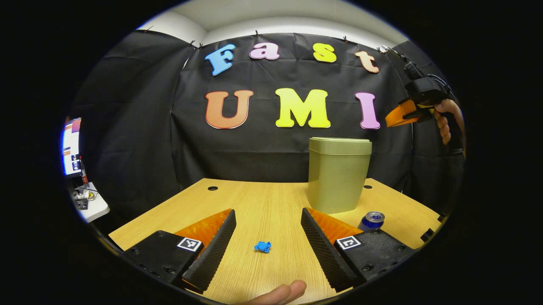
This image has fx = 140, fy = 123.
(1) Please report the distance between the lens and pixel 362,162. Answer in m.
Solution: approx. 0.345 metres
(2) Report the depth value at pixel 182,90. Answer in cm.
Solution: approx. 82.1 centimetres
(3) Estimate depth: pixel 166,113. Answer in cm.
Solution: approx. 77.2 centimetres
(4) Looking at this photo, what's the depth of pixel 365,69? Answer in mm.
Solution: approx. 658 millimetres
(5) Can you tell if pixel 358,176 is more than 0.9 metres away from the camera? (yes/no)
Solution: no
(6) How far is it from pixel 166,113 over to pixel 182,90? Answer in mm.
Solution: approx. 260 millimetres
